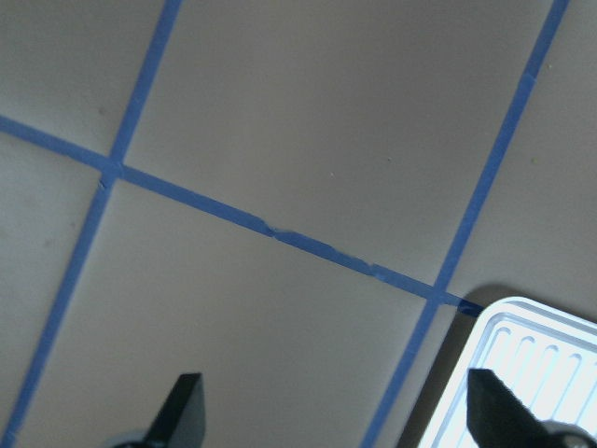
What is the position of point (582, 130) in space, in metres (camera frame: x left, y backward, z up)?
(-0.195, -0.299, 0.065)

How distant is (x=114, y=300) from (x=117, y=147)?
103 mm

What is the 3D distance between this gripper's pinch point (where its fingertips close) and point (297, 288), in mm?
143

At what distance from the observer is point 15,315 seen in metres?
0.295

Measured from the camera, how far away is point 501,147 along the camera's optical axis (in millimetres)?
297

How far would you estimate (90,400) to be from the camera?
0.305 m

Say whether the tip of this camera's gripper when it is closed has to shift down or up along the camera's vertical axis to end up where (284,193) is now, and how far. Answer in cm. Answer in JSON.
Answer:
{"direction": "up", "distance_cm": 7.8}

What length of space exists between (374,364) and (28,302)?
243mm

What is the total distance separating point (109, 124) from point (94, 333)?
14.2 cm

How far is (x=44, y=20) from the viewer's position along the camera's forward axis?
0.273 meters

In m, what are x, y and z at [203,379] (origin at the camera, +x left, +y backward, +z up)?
(0.068, -0.307, -0.110)

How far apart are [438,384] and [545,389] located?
0.079m

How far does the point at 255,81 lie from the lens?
0.283 meters

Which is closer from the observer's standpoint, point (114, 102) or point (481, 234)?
point (114, 102)

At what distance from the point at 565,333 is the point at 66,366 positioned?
0.354 meters

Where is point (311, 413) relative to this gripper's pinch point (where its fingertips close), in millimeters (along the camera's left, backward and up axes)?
(4, -153, -79)

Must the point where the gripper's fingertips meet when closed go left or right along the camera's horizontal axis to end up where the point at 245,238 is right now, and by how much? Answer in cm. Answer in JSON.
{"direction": "left", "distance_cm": 4.9}

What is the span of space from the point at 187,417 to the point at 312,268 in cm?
18.2

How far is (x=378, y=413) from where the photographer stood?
0.316m

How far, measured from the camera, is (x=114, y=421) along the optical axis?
30.7 cm

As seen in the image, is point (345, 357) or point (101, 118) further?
point (345, 357)

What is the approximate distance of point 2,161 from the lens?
282 mm

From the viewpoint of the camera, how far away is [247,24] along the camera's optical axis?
279 mm

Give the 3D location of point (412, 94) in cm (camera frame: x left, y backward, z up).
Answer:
(-7.5, -28.9, 8.6)
